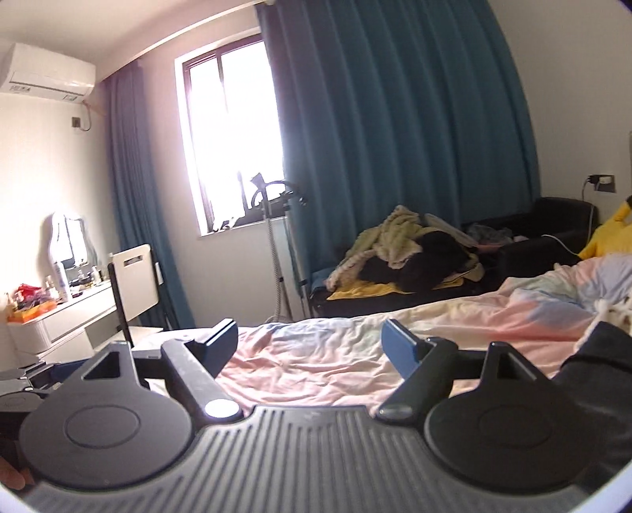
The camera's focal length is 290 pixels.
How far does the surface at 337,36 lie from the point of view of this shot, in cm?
It's 146.4cm away.
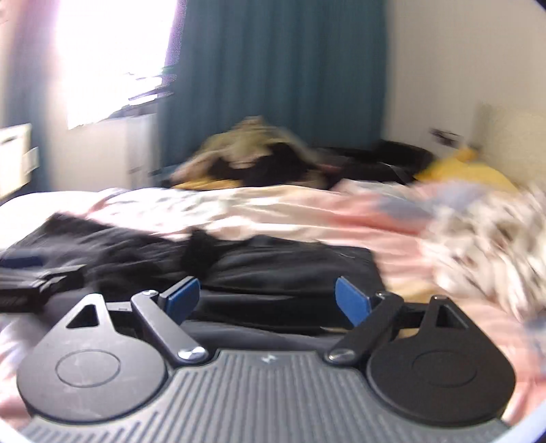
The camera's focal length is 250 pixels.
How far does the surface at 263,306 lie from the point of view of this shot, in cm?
It's 24.0cm away.
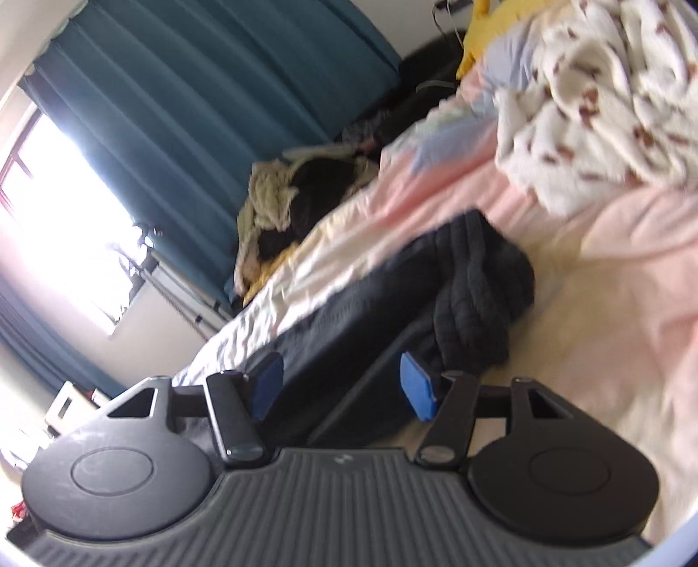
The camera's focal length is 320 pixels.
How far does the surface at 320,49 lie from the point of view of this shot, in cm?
It's 143.3cm away.
